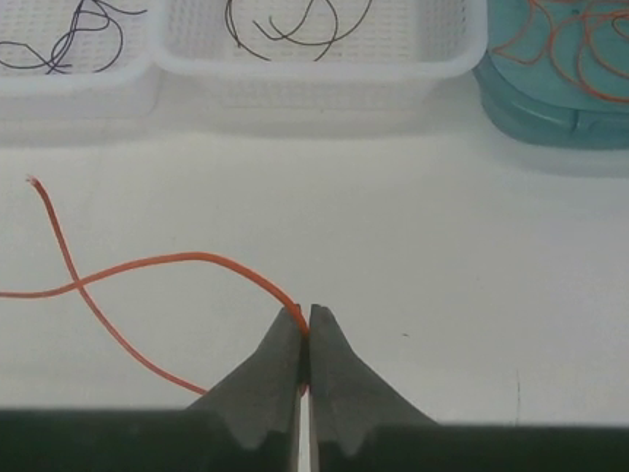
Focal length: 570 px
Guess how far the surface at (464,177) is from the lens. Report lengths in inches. I'd estimate 20.1 inches.
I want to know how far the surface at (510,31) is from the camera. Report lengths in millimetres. It's roughly 562 millimetres from the lens.
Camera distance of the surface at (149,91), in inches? Around 20.0 inches.
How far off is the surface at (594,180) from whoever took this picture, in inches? Roughly 19.9 inches from the viewpoint.
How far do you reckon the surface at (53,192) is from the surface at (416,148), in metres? Estimated: 0.341 metres.
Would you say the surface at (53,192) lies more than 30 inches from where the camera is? nope
